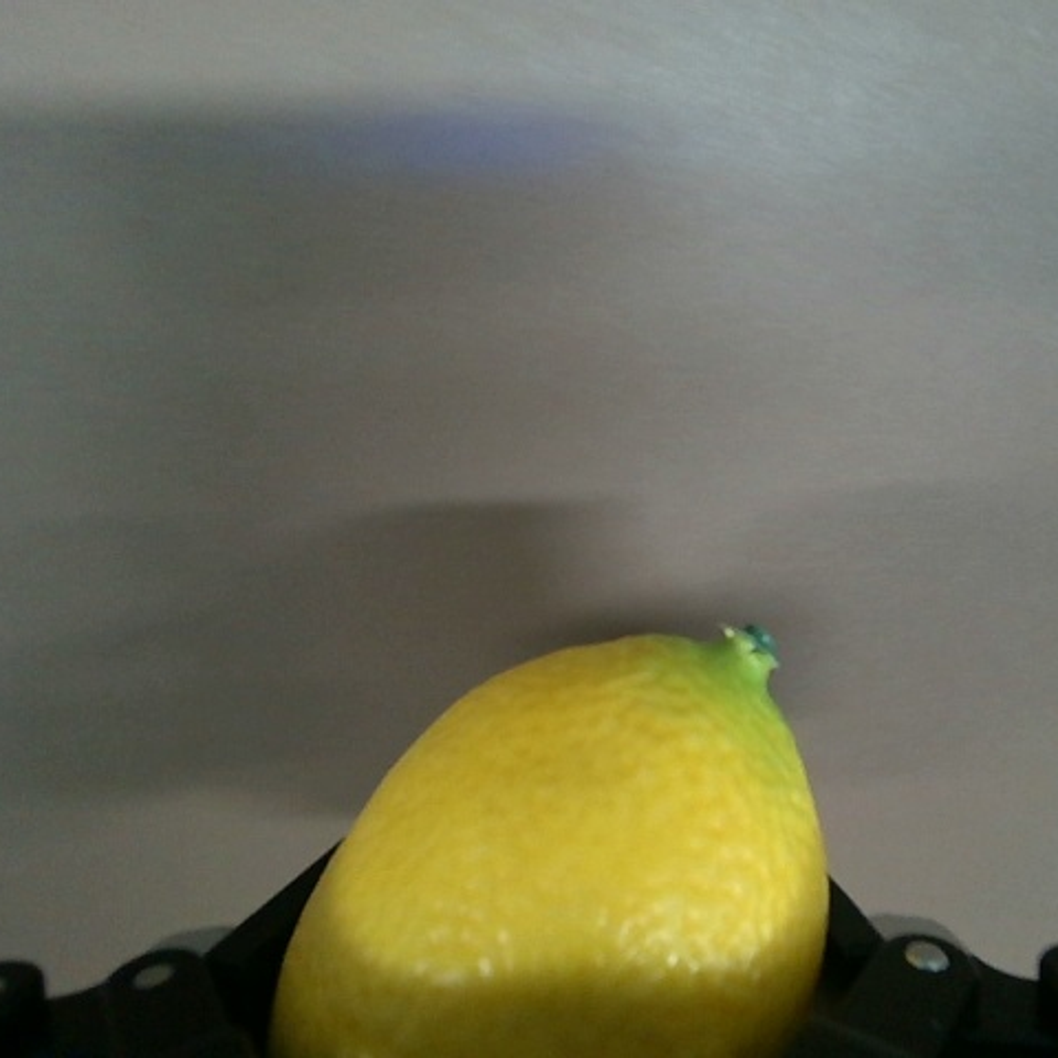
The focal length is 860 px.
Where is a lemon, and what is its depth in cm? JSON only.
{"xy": [583, 871], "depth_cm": 10.2}
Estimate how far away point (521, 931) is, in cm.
9.9
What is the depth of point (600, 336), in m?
0.16
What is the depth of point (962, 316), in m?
0.16
